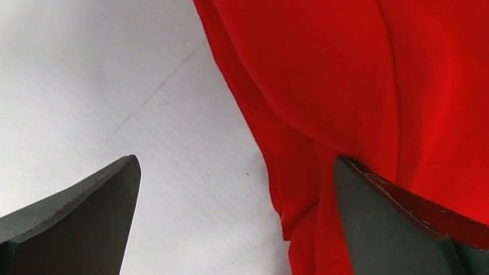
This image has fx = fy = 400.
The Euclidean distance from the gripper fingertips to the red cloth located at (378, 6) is 8 cm.
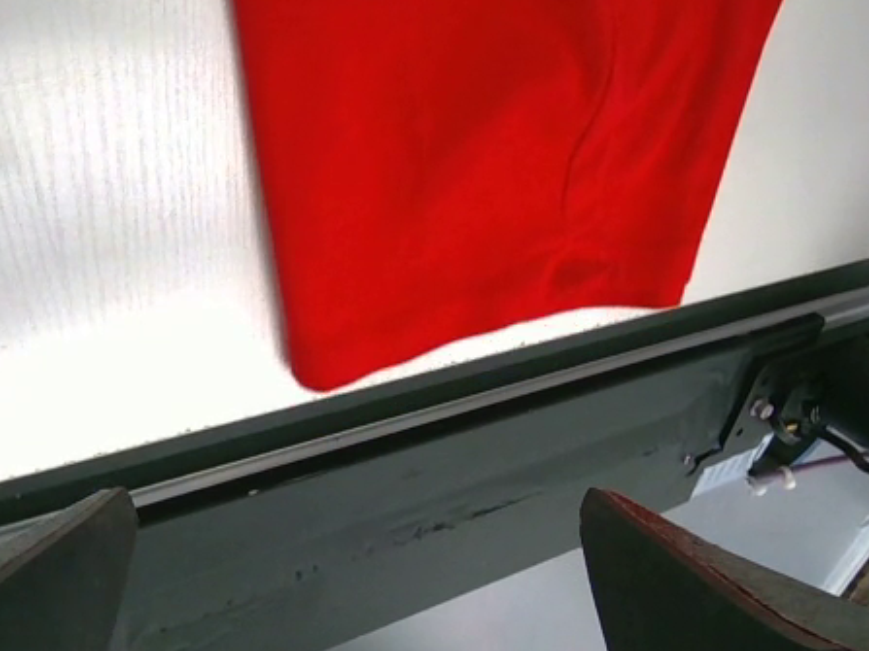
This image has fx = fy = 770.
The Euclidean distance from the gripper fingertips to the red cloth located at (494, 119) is 16 cm.
